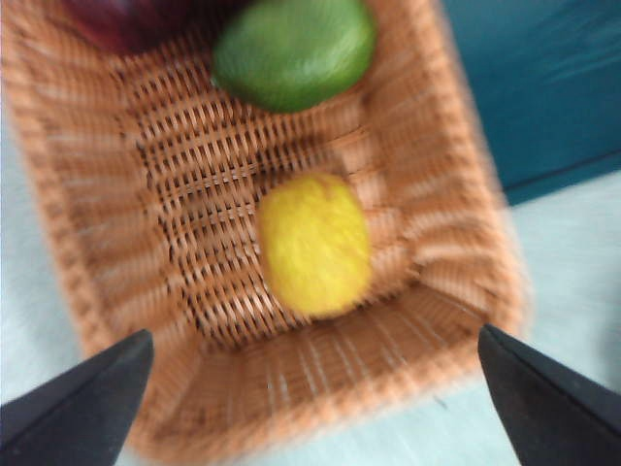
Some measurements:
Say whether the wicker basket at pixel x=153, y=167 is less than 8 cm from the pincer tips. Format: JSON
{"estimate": false}
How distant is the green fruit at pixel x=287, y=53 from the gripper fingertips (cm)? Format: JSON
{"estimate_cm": 13.9}
